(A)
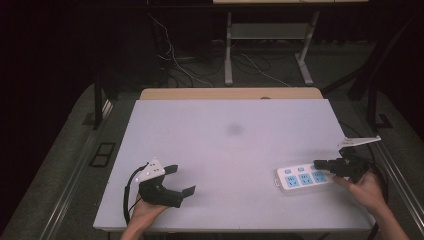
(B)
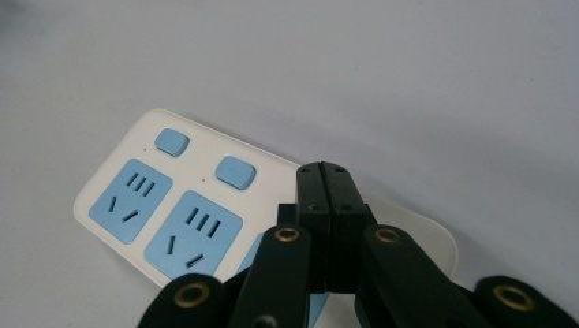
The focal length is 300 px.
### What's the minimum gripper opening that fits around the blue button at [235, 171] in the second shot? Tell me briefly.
1.2 cm wide.

